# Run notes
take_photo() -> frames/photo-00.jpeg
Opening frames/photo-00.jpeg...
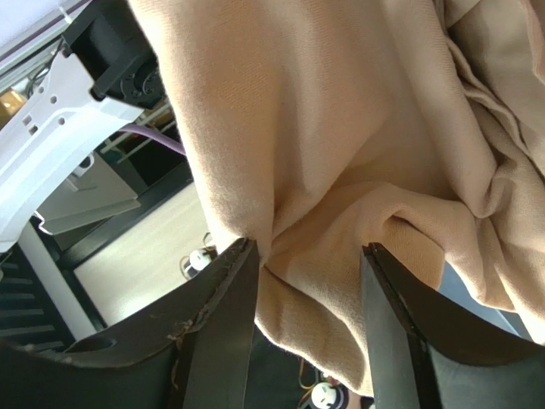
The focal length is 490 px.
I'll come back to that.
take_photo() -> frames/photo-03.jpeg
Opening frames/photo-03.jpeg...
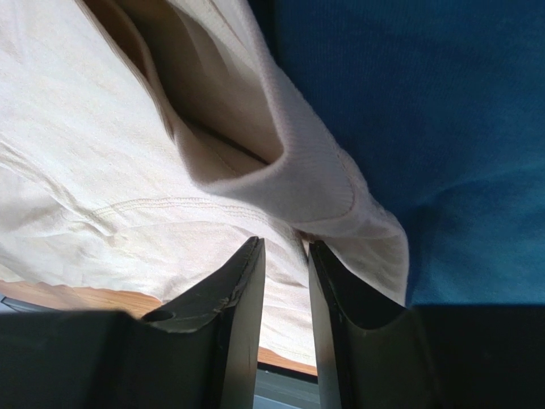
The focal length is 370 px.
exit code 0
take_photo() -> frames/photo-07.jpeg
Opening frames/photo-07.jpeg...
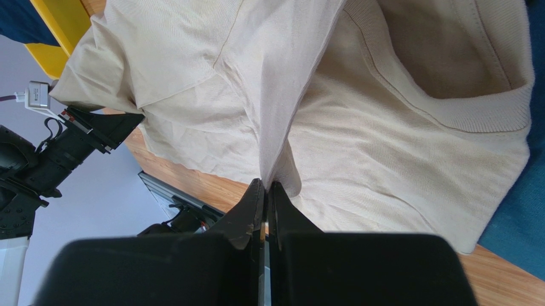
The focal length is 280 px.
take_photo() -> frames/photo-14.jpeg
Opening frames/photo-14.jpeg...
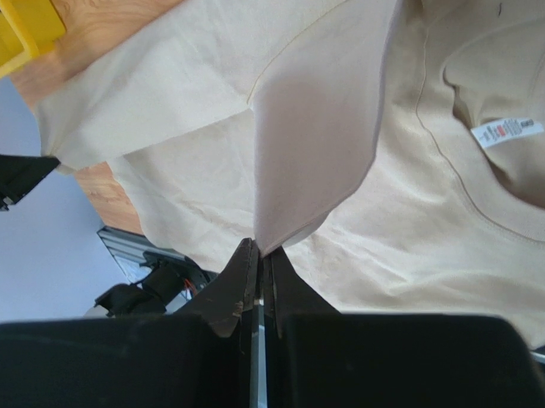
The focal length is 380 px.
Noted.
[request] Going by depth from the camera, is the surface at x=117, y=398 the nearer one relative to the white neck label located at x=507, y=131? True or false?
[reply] True
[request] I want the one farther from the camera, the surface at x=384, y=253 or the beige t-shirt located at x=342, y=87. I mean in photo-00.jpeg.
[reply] beige t-shirt located at x=342, y=87
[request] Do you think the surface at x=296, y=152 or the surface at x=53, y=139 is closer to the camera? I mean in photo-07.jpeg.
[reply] surface at x=296, y=152
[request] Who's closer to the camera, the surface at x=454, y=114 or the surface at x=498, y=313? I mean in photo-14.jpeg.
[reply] surface at x=454, y=114
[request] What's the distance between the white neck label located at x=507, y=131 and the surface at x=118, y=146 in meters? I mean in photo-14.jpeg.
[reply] 0.457
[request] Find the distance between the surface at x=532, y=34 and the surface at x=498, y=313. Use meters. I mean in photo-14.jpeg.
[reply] 0.236
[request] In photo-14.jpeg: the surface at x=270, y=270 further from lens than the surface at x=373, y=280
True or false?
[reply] False
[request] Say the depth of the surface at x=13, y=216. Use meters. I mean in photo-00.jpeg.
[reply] 0.449
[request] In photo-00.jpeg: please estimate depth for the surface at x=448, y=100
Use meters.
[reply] 0.161
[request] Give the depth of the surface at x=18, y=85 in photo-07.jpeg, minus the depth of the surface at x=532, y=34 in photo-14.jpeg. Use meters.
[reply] 0.442
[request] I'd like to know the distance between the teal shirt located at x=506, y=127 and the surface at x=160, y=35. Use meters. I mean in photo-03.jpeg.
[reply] 0.100
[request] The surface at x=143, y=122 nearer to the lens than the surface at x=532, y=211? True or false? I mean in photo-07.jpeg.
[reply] False
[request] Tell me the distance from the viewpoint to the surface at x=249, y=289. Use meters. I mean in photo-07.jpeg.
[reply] 0.061
